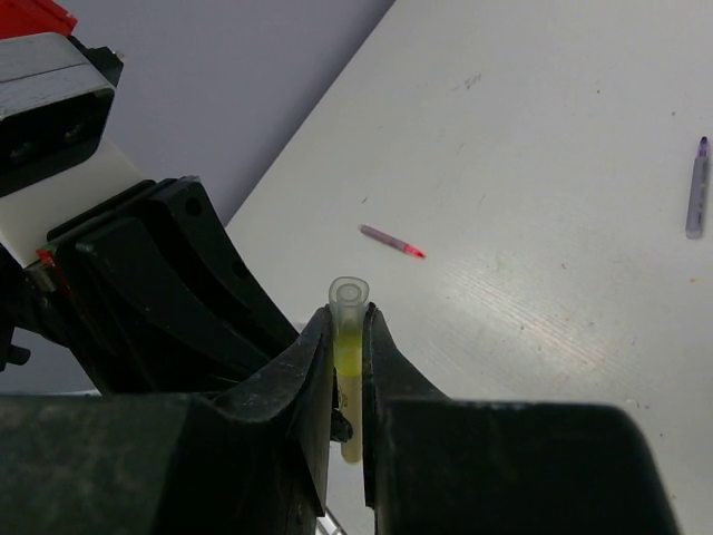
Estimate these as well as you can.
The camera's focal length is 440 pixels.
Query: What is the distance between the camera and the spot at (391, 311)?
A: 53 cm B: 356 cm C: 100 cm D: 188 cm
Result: A
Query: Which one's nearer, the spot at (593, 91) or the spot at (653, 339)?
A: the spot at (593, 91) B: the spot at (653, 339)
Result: B
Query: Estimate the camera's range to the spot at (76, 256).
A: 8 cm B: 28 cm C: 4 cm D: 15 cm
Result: D
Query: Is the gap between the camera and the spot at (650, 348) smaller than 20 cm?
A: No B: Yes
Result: A
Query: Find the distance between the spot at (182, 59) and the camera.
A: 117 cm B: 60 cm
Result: B
